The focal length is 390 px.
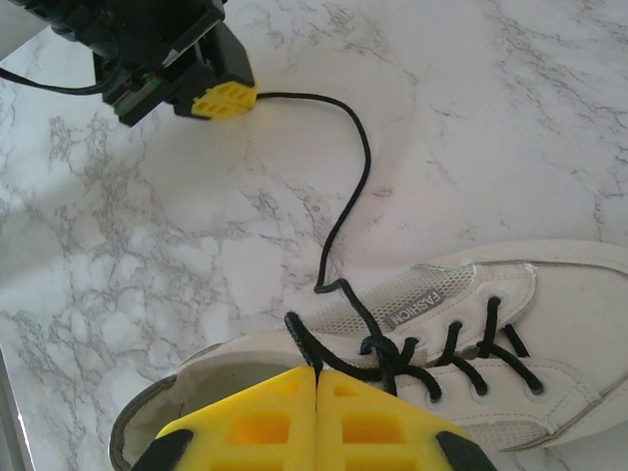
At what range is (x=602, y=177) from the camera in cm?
21.9

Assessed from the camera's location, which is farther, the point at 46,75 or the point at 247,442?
the point at 46,75

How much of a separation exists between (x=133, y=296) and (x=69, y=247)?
82 millimetres

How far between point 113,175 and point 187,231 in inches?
3.97

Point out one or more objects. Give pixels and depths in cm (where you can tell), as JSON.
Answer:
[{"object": "sneaker", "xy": [514, 296], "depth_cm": 15.6}, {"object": "lace", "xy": [367, 164]}]

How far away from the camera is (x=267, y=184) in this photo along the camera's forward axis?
11.00 inches

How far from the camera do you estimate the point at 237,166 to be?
11.56 inches

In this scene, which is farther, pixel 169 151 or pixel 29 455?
pixel 169 151

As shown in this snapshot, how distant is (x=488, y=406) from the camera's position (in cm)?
13.8

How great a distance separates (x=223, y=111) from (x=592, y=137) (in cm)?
24.3

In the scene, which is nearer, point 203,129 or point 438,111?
point 438,111

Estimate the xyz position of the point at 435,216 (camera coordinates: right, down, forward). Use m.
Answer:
(0.073, -0.012, 0.236)

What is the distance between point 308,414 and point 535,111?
0.253 metres

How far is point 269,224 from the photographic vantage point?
26.5cm

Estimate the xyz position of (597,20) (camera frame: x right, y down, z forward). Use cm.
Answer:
(19.1, -14.5, 26.4)

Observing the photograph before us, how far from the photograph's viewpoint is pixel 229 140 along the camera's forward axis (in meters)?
0.308

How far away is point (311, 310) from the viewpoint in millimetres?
231

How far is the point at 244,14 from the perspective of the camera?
373 mm
